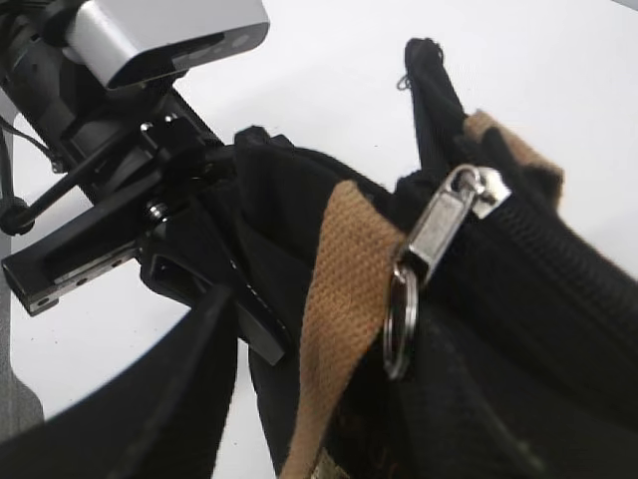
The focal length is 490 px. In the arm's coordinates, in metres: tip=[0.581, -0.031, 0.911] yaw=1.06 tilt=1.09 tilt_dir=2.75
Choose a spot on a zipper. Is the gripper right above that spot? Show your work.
Zipper: at (559, 250)
Spot straight below the gripper: (387, 465)
Offset right in the picture ~ 0.058 m
Offset up in the picture ~ 0.007 m
Picture right, in the arm's axes = (cos(yaw), sin(yaw)) = (cos(1.06), sin(1.06)) = (0.489, 0.872)
Picture up, in the arm's axes = (-sin(yaw), cos(yaw)) = (-0.872, 0.489)
Move = offset right * picture right + offset up * picture up = 0.058 * (0.489, 0.872) + 0.007 * (-0.872, 0.489) = (0.022, 0.054) m
New position = tip + move = (0.581, -0.031) + (0.022, 0.054) = (0.603, 0.023) m
Distance to move = sqrt(0.022**2 + 0.054**2) = 0.058 m
Lined up (within 0.02 m)? 0.058 >= 0.02, so no
